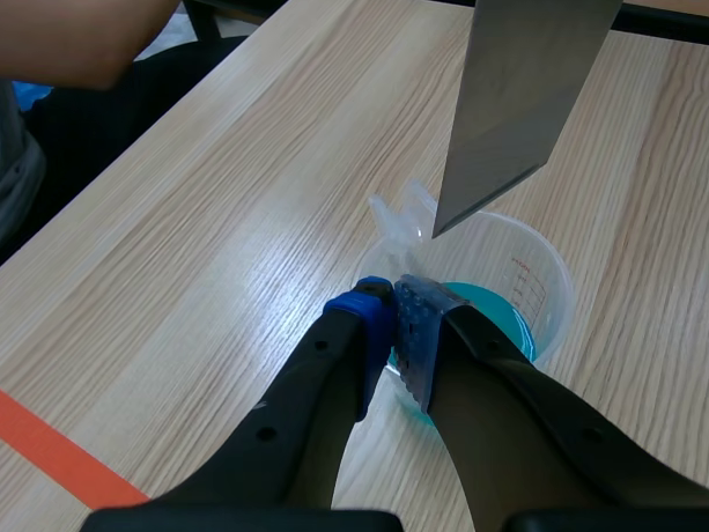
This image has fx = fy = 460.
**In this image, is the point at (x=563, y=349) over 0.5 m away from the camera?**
nope

